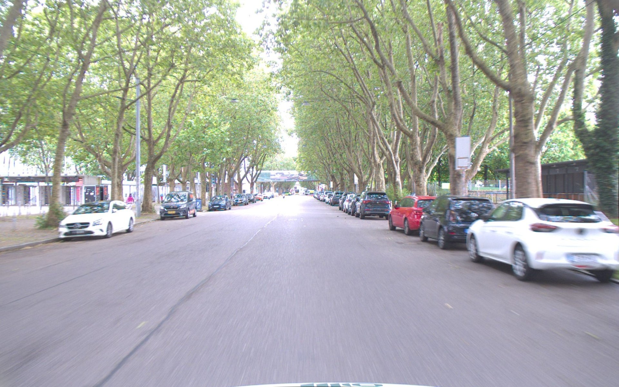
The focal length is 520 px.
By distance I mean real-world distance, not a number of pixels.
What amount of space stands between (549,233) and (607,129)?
702 inches

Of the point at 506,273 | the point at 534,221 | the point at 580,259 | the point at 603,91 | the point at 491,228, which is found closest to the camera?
the point at 580,259

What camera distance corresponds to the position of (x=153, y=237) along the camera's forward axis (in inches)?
768

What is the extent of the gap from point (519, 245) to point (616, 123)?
17.5 metres

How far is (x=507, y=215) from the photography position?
1058 centimetres

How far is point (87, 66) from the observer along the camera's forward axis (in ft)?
82.1

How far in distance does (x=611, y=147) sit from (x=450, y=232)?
1412 centimetres

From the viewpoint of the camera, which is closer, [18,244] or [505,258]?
[505,258]

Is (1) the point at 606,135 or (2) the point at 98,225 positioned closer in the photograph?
(2) the point at 98,225

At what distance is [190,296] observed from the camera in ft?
25.6

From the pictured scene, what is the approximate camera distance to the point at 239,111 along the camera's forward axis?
184ft

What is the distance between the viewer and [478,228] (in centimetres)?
1181

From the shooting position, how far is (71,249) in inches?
649

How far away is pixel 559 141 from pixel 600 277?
5481 cm

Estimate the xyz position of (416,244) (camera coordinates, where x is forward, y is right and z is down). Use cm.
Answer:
(1554, 305, 155)

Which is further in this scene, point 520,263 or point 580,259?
point 520,263

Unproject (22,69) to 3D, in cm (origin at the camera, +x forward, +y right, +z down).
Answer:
(3155, -1772, -700)

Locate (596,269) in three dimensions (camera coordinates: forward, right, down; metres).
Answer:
(9.52, 5.16, 1.37)

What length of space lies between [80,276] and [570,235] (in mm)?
9173

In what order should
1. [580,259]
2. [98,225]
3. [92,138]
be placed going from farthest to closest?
[92,138], [98,225], [580,259]

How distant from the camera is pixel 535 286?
8.71 m

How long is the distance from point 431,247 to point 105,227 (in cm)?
1244

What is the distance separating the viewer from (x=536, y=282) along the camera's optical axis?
9076 millimetres
